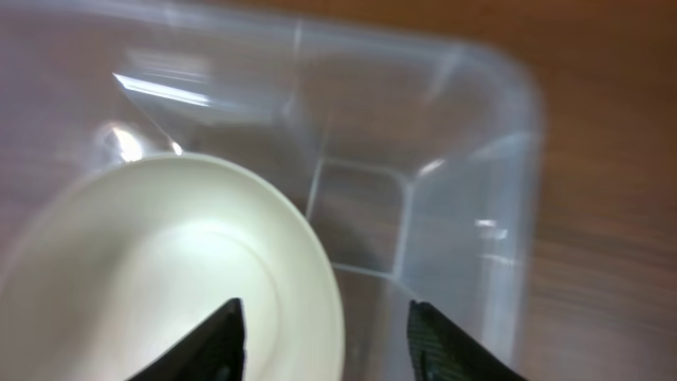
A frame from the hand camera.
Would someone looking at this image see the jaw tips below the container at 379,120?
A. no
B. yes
B
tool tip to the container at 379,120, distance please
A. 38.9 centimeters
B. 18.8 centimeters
B
